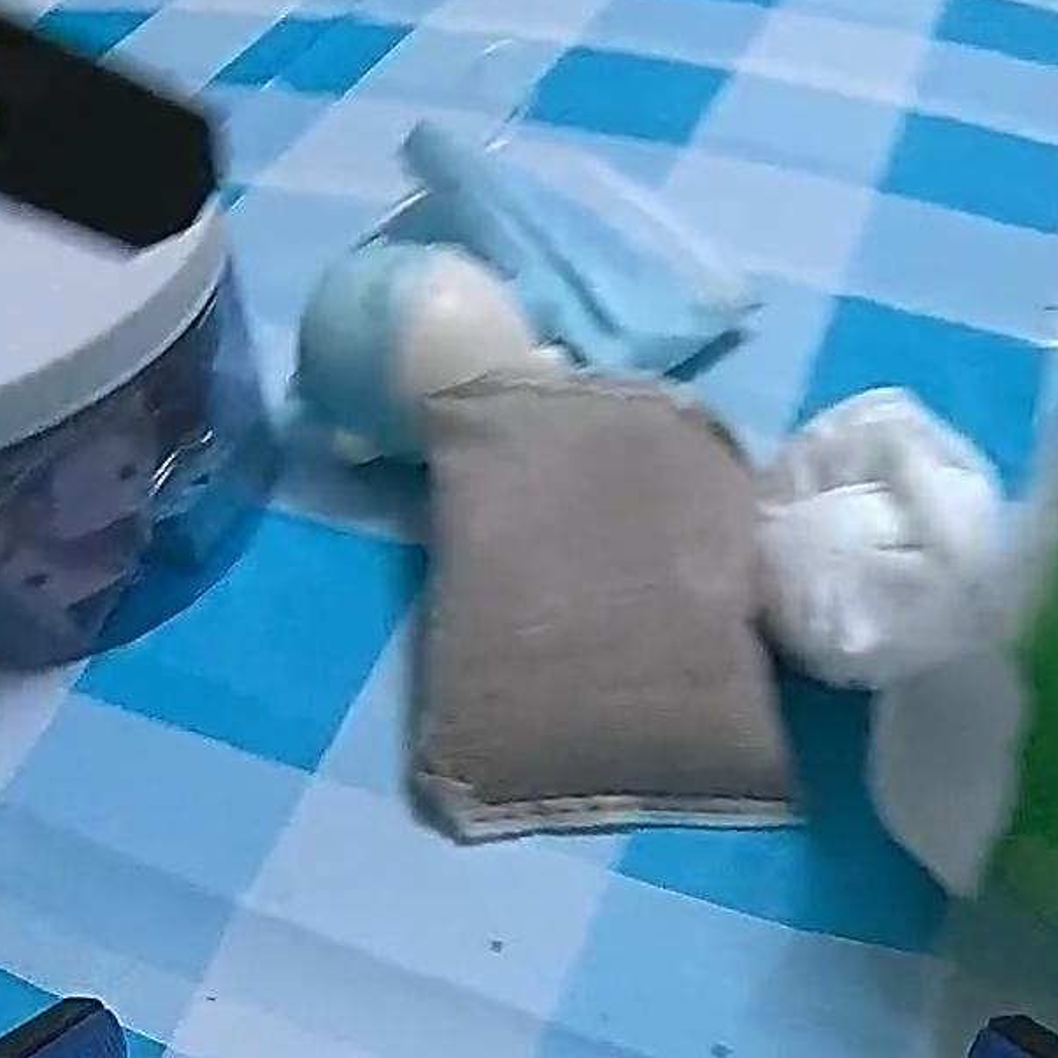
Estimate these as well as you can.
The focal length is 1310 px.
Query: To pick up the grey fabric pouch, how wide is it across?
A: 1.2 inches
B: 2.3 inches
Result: B
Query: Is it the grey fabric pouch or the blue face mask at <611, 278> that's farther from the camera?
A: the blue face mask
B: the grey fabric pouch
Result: A
